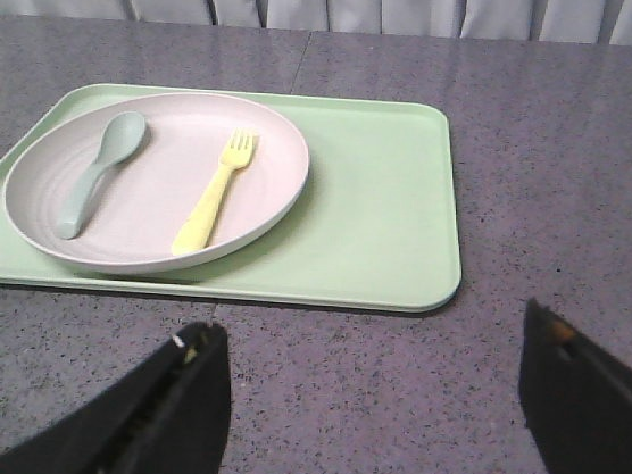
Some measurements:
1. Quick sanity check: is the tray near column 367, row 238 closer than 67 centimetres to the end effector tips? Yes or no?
yes
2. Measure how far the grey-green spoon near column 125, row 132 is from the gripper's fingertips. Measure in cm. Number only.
44.5
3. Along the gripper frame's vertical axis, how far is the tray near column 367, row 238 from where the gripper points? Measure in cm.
down: 10.1
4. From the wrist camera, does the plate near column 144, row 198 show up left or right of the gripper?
left
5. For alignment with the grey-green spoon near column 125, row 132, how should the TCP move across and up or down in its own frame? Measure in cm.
left: 21.3, down: 4.3
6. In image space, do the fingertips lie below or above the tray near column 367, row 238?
below
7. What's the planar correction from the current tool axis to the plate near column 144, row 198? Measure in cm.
left: 17.8, down: 8.2
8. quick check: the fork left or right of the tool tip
left
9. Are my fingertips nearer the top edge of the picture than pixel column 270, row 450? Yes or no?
yes
